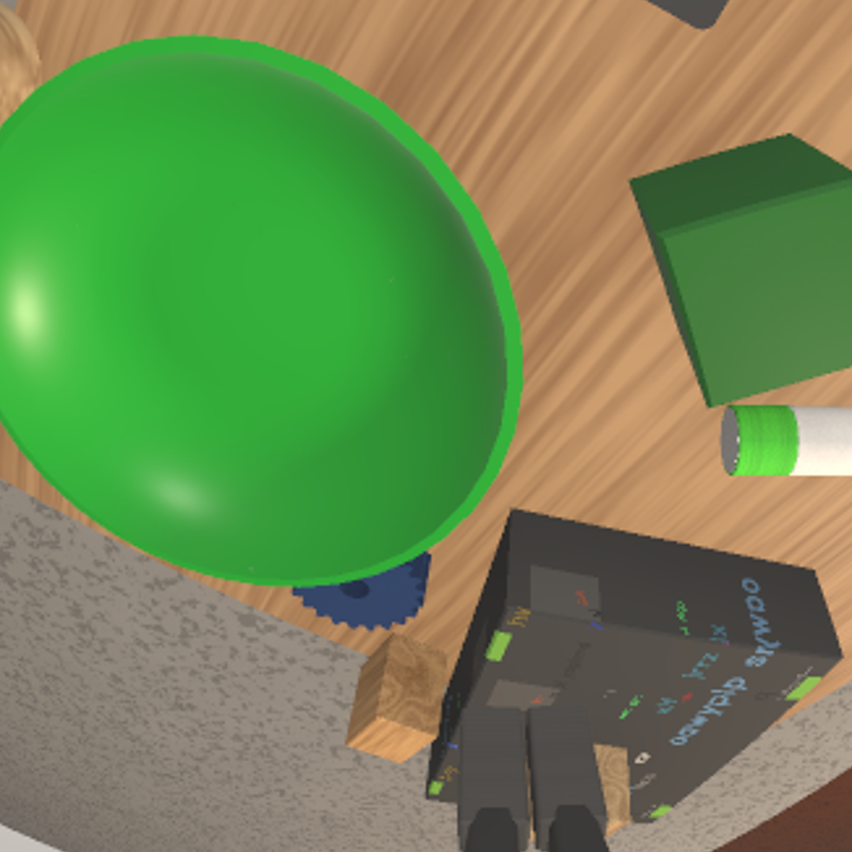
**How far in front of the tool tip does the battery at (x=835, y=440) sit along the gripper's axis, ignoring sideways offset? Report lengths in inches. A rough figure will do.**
Approx. 2 in

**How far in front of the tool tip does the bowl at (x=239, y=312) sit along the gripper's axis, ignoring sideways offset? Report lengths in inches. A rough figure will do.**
Approx. 3 in

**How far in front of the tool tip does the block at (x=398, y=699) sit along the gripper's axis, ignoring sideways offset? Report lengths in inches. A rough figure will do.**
Approx. 4 in

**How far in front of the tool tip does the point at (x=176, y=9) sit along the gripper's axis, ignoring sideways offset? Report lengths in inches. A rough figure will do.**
Approx. 2 in

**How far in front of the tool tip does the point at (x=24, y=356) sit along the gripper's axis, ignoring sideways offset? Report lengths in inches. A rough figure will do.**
Approx. 2 in

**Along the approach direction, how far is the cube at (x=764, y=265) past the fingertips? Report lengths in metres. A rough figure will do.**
Approx. 0.02 m

